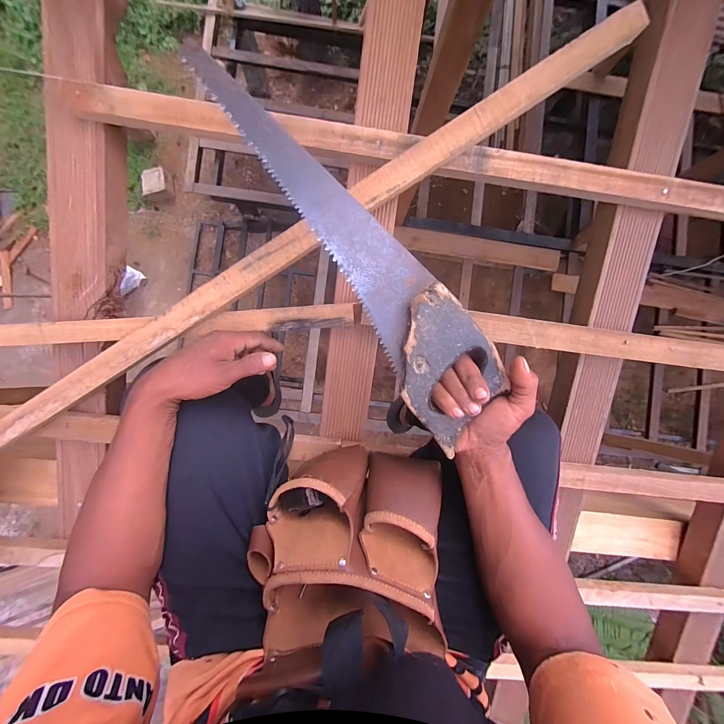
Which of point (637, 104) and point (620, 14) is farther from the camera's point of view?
point (637, 104)

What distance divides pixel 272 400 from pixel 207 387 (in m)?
0.509

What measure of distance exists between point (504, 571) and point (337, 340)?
0.340 metres

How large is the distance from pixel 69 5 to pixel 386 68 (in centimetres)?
37.3

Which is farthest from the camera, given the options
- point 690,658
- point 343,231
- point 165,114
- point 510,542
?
point 690,658

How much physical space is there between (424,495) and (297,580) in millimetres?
165

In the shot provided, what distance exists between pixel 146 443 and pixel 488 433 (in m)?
0.360

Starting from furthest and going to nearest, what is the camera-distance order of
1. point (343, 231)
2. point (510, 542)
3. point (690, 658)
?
1. point (690, 658)
2. point (510, 542)
3. point (343, 231)

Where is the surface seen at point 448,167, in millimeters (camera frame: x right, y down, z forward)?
(109, -243, 397)

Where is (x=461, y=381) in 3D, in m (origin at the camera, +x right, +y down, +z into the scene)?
(0.101, 0.020, 0.324)

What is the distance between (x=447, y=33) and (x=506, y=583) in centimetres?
174.0

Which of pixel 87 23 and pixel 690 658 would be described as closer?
pixel 87 23

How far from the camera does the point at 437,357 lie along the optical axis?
1.050 feet

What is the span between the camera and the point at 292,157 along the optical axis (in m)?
0.296

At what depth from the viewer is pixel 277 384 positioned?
0.887m

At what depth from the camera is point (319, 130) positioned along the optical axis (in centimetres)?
38.2

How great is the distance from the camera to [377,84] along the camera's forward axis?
1.310 feet

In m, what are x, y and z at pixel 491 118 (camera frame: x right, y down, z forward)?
(0.147, -0.278, 0.362)

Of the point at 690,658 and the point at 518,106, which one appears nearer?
the point at 518,106

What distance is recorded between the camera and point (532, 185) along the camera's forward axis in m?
0.406

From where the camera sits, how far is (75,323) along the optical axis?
16.06 inches

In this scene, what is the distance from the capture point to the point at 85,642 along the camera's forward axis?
10.41 inches

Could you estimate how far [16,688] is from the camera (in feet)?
0.777
